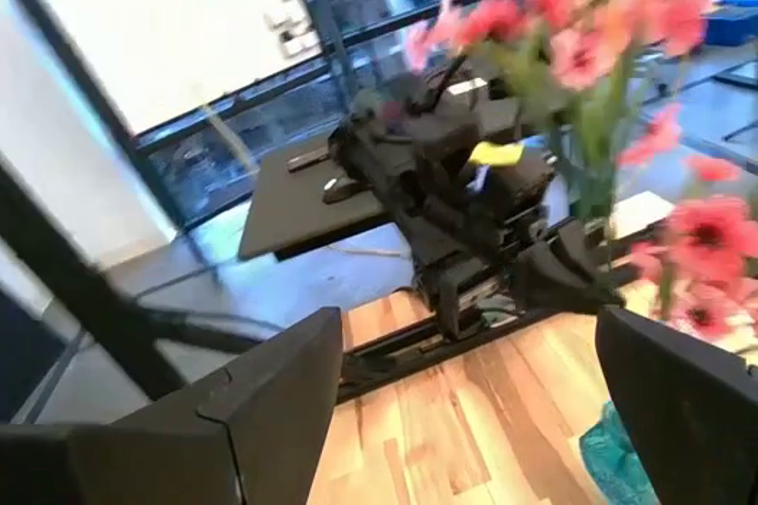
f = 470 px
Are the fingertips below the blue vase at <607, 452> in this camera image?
no
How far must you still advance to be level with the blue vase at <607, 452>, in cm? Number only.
20.3
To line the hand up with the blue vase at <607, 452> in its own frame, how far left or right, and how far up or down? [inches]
5.2 to the right / 9.3 down
